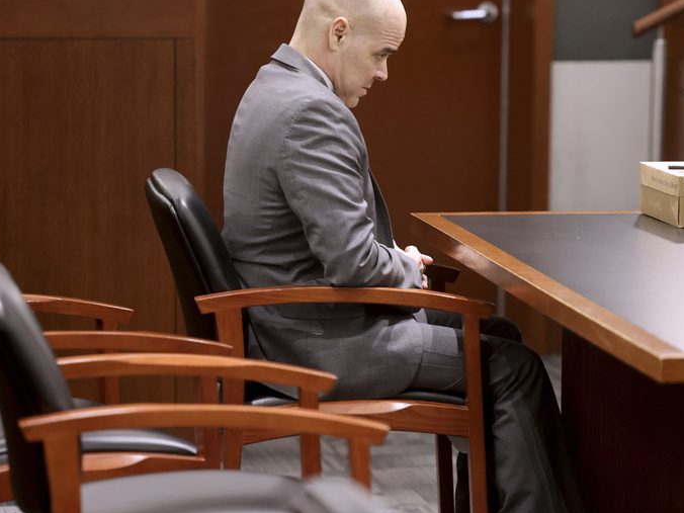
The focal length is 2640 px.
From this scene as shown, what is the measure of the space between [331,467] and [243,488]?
3.55m

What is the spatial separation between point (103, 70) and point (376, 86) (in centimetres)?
273

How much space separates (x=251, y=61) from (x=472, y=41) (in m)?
0.89

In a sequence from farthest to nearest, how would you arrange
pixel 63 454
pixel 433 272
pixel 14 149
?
pixel 14 149, pixel 433 272, pixel 63 454

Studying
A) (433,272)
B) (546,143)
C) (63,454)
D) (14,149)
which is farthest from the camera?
(546,143)

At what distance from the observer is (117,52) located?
6903 mm

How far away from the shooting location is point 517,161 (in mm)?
9686

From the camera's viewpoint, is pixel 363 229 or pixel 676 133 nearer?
pixel 363 229

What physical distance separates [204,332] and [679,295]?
1.19 m

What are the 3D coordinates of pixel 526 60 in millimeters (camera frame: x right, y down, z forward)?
(662, -704, 9460)

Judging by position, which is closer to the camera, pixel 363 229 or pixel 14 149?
pixel 363 229

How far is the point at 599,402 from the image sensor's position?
5.12 m

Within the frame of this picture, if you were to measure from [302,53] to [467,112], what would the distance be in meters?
4.58

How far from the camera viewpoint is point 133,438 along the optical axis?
14.0ft

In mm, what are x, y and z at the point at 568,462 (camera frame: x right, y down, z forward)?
(412, 376, 4809)

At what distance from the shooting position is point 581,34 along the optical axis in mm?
9465

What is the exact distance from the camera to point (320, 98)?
190 inches

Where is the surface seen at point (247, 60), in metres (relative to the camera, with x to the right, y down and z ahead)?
(-0.33, -0.69, 9.27)

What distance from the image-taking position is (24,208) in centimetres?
691

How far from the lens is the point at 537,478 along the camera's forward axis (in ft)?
15.4

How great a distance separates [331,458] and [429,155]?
8.39 feet

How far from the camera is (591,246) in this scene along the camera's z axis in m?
4.88

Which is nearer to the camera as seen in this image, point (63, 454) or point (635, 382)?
point (63, 454)
